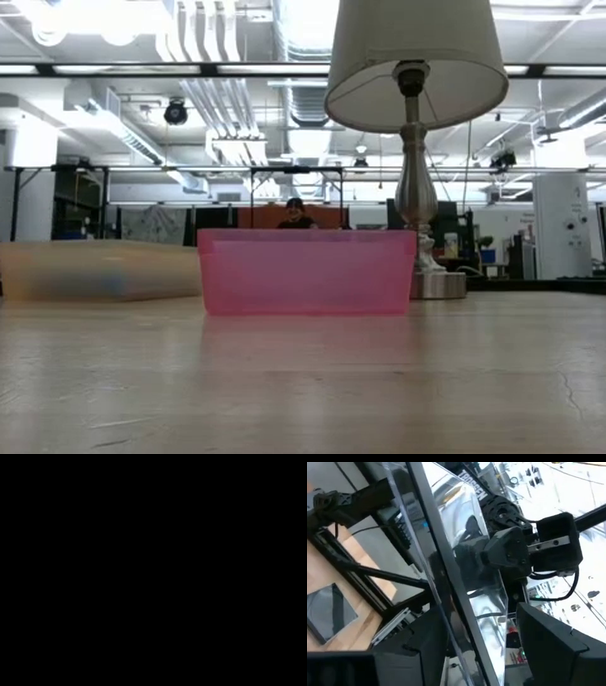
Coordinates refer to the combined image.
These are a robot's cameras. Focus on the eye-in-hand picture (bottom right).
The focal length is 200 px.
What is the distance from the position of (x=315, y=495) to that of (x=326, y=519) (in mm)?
62

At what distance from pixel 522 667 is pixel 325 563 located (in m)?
2.77

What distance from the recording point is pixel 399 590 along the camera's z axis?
2.860 ft

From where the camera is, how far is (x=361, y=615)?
0.63 m

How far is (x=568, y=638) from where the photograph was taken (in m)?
0.06

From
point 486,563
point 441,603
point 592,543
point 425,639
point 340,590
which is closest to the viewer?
point 425,639

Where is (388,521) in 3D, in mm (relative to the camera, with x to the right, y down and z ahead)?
(-303, -232, 916)

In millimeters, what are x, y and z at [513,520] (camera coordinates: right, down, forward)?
(91, -85, 317)

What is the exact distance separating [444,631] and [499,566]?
119 mm

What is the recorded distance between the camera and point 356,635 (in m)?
0.58

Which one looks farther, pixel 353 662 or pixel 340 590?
pixel 340 590

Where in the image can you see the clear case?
(453, 574)

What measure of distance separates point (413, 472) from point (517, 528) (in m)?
0.16

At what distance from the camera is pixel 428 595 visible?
0.66 meters

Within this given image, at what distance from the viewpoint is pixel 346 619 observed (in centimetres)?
57.4

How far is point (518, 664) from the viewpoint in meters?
2.75

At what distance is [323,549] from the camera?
1.967ft

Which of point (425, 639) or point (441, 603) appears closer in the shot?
point (425, 639)
